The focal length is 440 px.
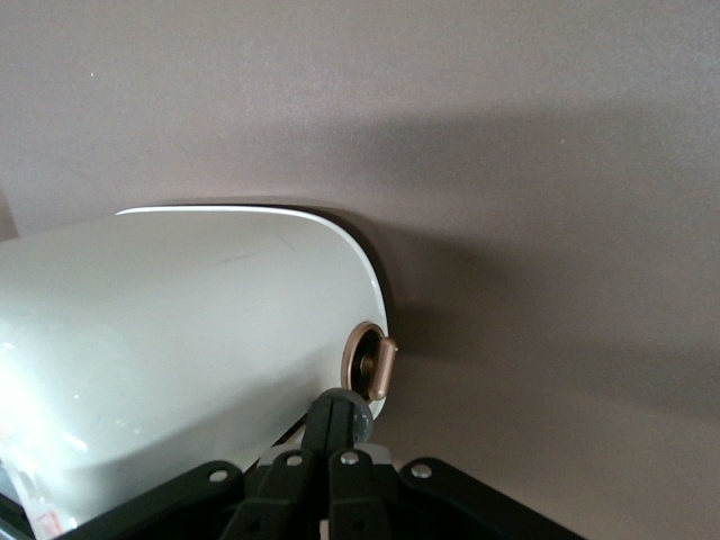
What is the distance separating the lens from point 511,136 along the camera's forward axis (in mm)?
183

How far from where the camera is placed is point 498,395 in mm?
223

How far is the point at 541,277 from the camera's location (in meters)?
0.195

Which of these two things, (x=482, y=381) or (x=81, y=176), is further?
(x=81, y=176)

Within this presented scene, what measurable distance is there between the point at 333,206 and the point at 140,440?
0.496 ft

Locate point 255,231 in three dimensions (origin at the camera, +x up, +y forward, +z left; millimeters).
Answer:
(18, 198, 50)

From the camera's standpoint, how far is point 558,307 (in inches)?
7.71

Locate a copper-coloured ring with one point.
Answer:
(372, 363)

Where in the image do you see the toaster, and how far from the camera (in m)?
[181,349], 0.129 m

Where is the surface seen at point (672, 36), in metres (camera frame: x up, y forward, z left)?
(0.082, 0.150, -0.107)

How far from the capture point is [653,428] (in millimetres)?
192

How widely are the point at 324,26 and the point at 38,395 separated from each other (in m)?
0.189

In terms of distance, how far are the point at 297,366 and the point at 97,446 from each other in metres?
0.069

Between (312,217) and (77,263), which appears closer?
(77,263)

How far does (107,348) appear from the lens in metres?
0.119

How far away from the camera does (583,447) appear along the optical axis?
0.210 metres

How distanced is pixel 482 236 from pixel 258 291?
4.15 inches

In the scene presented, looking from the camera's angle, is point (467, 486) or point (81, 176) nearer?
point (467, 486)

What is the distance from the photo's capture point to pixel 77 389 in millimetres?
111
